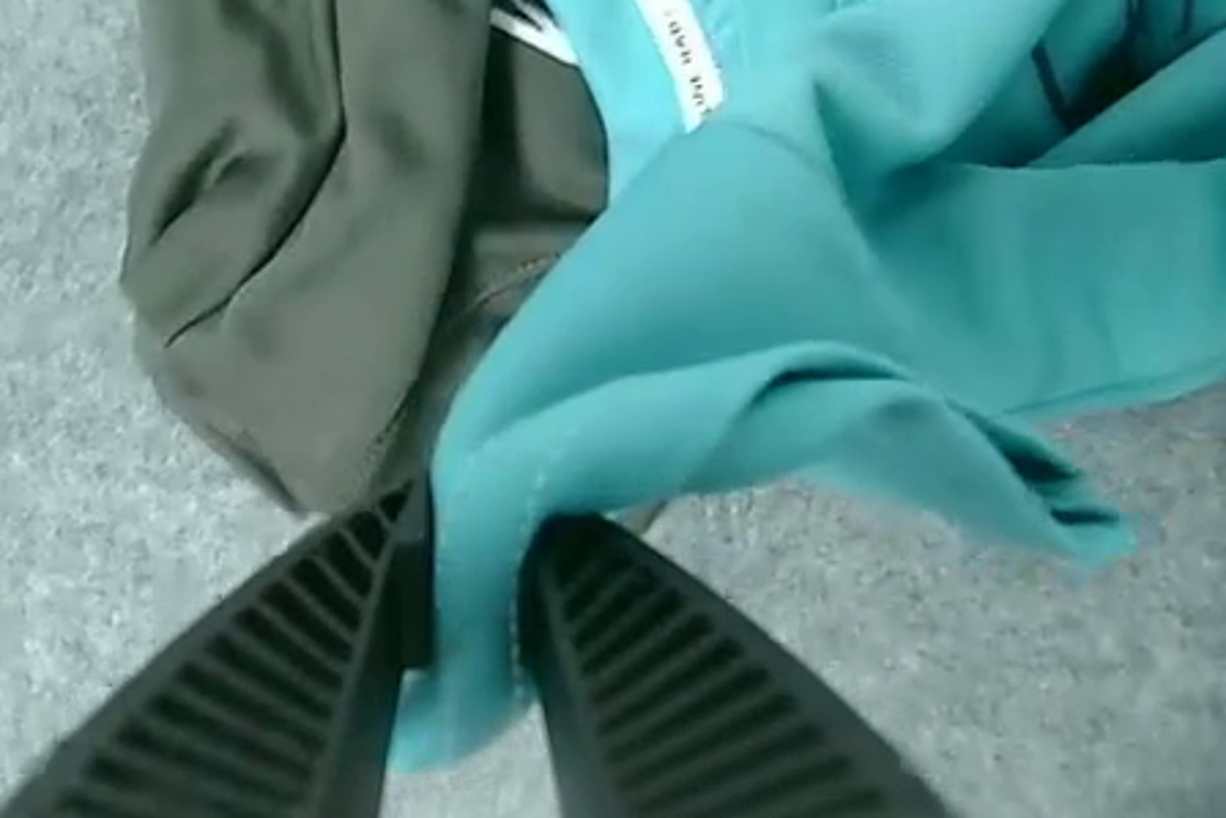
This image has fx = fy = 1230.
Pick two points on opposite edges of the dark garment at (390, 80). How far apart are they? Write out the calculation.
Actual size: about 10.3 cm
Edge pixels: (145, 74), (583, 86)
Size in the image = sqrt((583 - 145)^2 + (86 - 74)^2) = 438 px
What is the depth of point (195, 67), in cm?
26.7
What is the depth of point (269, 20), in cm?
26.5
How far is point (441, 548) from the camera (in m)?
0.121
